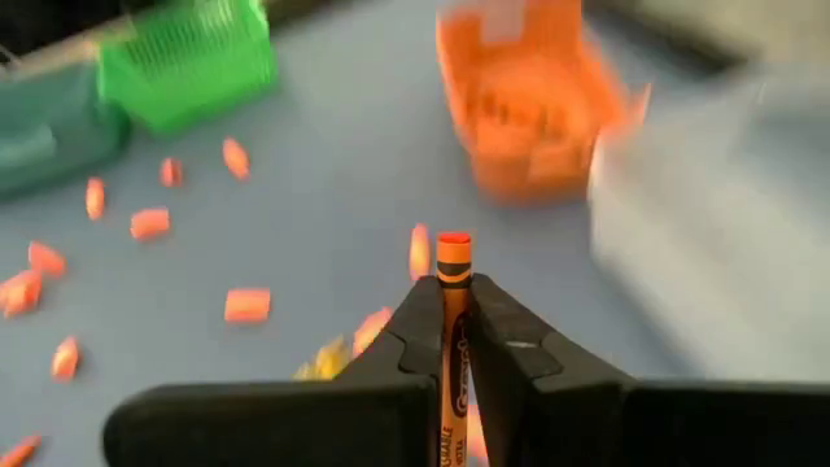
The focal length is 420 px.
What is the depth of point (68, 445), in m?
0.234
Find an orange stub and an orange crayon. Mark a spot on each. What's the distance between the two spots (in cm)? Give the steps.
Orange stub: pixel (247, 304), depth ≈ 26.5 cm
Orange crayon: pixel (454, 248), depth ≈ 9.7 cm
Difference in the image plane ≈ 12.1 cm
Depth difference = 26.5 − 9.7 = 16.8 cm
Total distance = √(difference in the image plane² + depth difference²) = √(12.1² + 16.8²) = 20.7 cm
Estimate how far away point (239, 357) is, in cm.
24.6
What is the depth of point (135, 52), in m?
0.425
